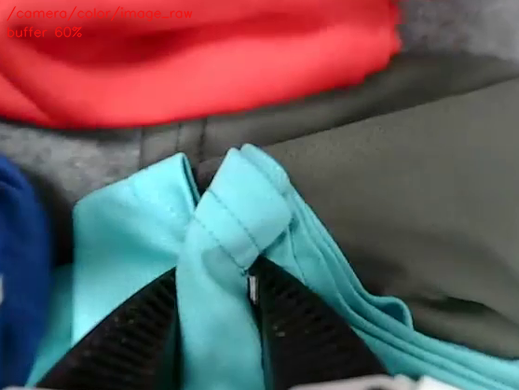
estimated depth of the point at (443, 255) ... 129 millimetres
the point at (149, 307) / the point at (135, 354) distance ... 15 millimetres
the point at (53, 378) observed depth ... 79 millimetres
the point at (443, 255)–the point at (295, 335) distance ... 60 millimetres
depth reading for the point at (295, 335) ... 93 millimetres
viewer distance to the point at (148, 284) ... 108 millimetres
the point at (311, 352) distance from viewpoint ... 88 millimetres
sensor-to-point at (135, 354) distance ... 87 millimetres
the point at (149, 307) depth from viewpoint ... 101 millimetres
